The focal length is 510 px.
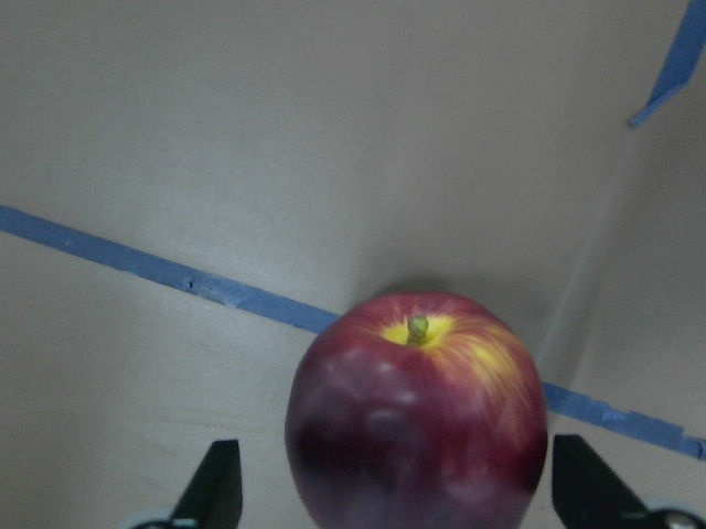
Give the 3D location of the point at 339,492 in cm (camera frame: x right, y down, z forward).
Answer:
(-0.4, 6.2, 14.0)

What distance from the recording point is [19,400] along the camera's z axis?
213mm

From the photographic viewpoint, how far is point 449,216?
7.14 inches

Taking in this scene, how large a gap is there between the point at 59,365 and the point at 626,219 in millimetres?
223

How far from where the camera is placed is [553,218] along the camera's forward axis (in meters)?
0.178

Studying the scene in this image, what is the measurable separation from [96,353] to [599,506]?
18.3 cm

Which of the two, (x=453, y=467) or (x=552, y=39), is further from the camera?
(x=552, y=39)

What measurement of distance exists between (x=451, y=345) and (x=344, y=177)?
0.073 m

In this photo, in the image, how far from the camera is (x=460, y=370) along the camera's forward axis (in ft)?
0.452

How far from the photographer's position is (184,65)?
0.595 feet

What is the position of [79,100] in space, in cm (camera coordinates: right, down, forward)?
(-10.1, -6.0, 18.7)

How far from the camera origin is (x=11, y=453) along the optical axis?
0.218 m

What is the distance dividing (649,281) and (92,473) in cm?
23.2

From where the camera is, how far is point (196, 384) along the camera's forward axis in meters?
0.203

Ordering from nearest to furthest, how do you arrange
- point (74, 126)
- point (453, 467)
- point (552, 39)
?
point (453, 467), point (552, 39), point (74, 126)

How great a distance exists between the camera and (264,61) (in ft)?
0.585

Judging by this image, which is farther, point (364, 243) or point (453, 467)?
point (364, 243)

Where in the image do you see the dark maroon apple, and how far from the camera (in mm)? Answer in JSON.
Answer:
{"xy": [417, 420], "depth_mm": 133}
